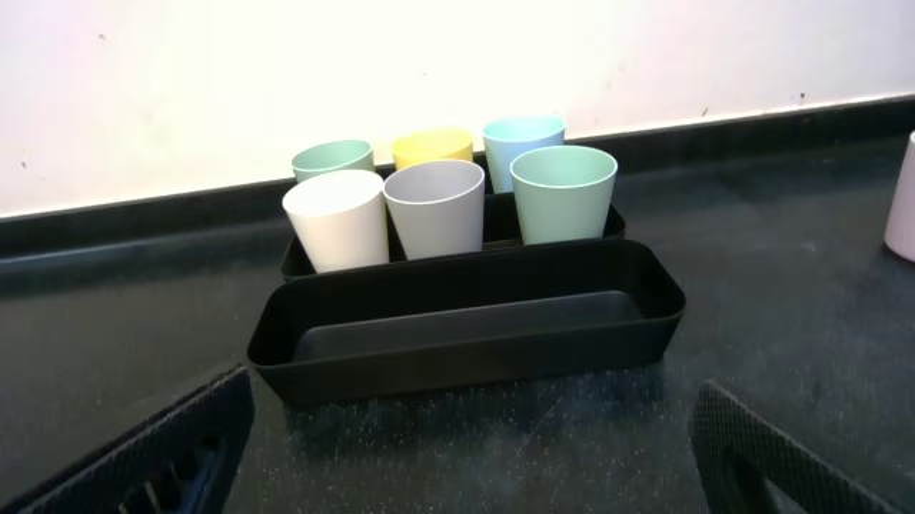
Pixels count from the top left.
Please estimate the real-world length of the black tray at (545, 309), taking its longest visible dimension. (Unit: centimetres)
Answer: 26.5 cm.
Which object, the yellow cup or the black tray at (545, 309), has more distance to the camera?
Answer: The yellow cup.
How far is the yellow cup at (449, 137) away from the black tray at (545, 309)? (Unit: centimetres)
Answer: 19.1 cm.
